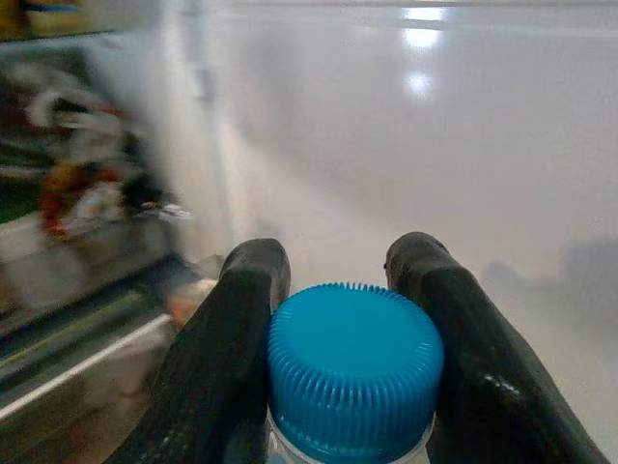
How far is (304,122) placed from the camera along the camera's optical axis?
31.5cm

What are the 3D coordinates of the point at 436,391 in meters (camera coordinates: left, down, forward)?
(-0.020, 0.026, 0.061)

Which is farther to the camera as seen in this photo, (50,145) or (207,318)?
(50,145)

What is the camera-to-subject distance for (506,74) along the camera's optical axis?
0.19 metres

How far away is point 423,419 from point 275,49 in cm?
30.1

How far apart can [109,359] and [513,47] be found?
0.58m

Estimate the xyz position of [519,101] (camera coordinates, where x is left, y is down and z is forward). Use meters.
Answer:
(-0.101, -0.059, 0.186)

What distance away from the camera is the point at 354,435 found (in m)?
0.06

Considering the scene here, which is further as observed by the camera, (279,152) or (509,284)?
(279,152)

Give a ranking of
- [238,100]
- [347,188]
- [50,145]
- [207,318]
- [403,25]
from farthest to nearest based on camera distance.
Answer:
[50,145], [238,100], [347,188], [403,25], [207,318]

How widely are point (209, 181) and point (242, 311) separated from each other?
44.9cm

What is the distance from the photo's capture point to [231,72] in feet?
1.21

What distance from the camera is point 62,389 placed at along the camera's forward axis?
509 millimetres

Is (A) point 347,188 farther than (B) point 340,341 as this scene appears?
Yes

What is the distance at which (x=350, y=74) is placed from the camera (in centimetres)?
25.9

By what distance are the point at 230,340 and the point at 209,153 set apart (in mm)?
431

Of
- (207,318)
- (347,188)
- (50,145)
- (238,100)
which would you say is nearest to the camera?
(207,318)

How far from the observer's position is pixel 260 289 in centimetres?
7.0

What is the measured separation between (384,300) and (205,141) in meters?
0.42

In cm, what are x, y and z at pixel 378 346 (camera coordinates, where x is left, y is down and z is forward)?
(-1.1, 1.9, 6.2)

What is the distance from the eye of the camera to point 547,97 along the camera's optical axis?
0.18m

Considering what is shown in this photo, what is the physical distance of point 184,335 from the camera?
0.06 meters
